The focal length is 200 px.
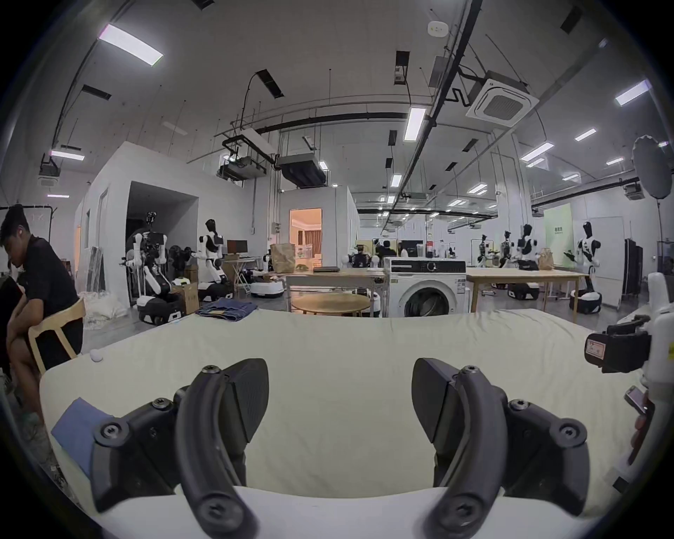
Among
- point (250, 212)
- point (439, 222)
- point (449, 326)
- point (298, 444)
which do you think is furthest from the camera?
point (439, 222)

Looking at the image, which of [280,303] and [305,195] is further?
[305,195]

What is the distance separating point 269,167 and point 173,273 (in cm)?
435.0

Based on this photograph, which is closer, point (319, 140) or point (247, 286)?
point (247, 286)

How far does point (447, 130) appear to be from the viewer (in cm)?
509.7

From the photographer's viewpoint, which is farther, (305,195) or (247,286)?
(305,195)

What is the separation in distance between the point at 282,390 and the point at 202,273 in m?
4.979

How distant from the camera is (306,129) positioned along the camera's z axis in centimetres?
557.0

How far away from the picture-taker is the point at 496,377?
0.360 metres

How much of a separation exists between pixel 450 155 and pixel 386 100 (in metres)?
5.269

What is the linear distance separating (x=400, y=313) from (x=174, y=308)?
2.719 meters

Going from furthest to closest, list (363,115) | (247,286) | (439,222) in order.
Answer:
(439,222) > (247,286) > (363,115)

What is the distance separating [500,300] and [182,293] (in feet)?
18.419

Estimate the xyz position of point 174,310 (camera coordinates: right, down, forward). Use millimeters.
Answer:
(-2165, 540, 2048)

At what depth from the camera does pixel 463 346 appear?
561 mm

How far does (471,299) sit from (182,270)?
4.840 meters

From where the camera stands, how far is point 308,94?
133.02 inches

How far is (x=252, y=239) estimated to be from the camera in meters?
5.972

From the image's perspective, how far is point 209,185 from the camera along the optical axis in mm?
4303

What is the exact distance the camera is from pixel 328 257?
21.168 ft

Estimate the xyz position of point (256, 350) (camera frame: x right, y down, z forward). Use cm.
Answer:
(-25.9, 25.7, 57.3)

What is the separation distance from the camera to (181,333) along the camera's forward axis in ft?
1.988

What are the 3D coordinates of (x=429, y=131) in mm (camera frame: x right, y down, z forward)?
(2034, -3067, 3424)
